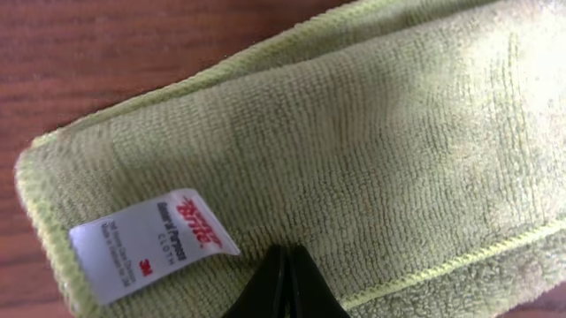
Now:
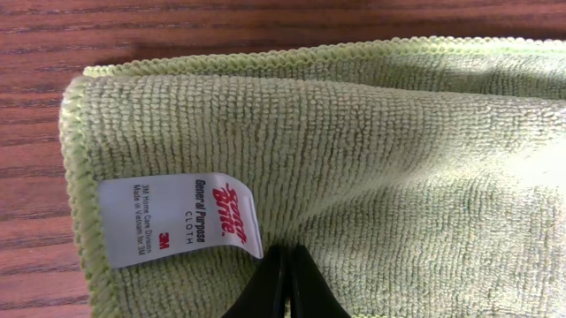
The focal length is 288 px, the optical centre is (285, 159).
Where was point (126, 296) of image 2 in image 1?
out of view
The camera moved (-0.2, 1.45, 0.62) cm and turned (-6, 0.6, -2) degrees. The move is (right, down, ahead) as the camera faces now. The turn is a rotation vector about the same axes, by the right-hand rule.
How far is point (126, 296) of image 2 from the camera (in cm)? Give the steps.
Match in image 1: out of view, so can't triangulate
Estimated depth ≈ 8.3 cm
